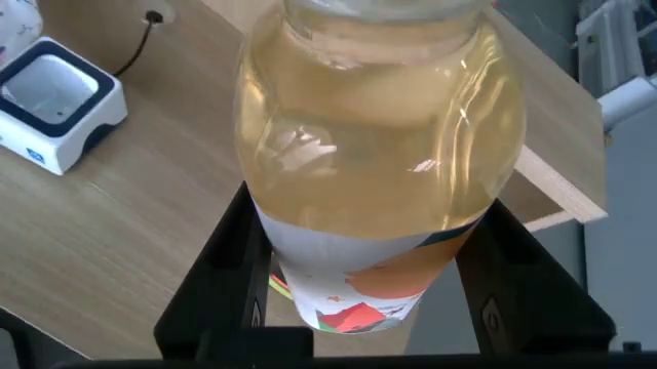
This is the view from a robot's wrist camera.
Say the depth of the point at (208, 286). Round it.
0.07 m.
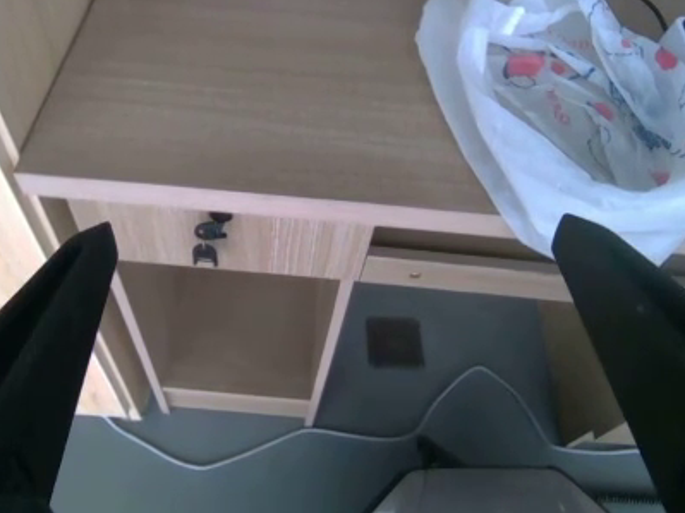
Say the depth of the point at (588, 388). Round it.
1.08 m.
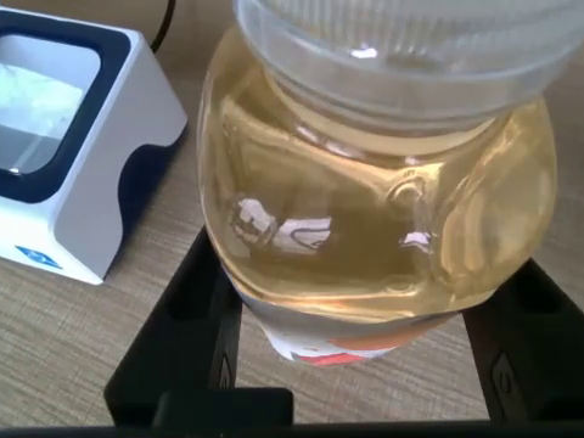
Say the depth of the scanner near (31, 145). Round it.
0.17 m.
